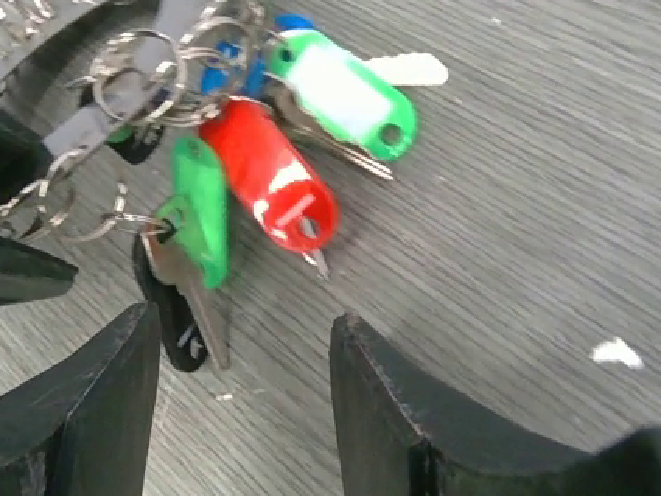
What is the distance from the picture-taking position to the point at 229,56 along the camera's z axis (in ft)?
0.54

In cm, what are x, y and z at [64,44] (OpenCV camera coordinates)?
(-9.9, -7.6, 24.1)

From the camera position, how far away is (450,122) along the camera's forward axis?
194 millimetres

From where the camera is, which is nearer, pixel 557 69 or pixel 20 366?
pixel 557 69

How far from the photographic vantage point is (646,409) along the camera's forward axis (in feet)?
0.54

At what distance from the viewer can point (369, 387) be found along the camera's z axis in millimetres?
100

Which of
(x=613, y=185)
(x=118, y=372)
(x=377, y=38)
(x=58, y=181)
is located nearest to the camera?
(x=118, y=372)

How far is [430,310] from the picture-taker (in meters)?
0.18

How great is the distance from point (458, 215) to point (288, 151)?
0.05m

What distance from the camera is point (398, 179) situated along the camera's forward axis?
19.5cm

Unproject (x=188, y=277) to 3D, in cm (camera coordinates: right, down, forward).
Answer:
(-3.9, 0.8, 18.0)

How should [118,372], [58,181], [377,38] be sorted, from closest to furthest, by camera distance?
1. [118,372]
2. [58,181]
3. [377,38]

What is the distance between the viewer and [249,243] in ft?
0.67

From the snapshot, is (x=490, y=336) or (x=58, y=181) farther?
(x=490, y=336)

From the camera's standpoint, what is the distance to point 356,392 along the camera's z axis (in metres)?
0.11

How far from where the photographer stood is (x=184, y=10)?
16.8 cm

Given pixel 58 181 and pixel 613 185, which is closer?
pixel 58 181

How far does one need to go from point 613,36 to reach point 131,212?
0.497 ft

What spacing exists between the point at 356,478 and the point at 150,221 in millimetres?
92

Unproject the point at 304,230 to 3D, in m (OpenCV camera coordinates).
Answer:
(-0.007, -0.004, 0.174)

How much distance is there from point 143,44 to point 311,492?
0.12 m

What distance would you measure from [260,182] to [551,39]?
0.297ft

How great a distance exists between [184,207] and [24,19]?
13.6cm
